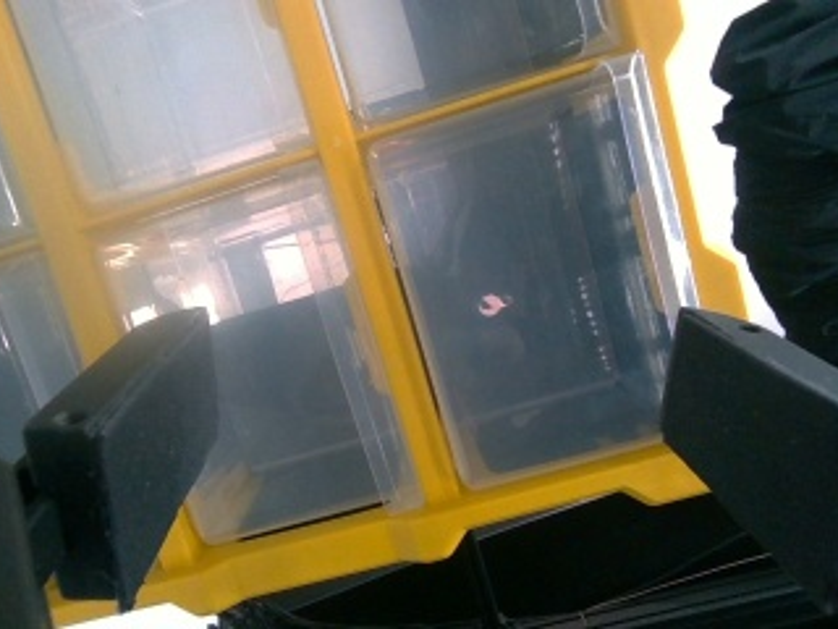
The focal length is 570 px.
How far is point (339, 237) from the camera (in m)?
0.18
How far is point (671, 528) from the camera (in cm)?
128.3
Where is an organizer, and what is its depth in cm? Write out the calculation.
Location: (525, 190)
Endpoints: (502, 102), (603, 455)
Apparent size = sqrt((603 - 502)^2 + (455 - 102)^2) = 367 px
Actual size: about 11.4 cm
Depth = focal length * actual size / apparent size = 570 * 11.4 / 367 = 17.7 cm
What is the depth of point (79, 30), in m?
0.18
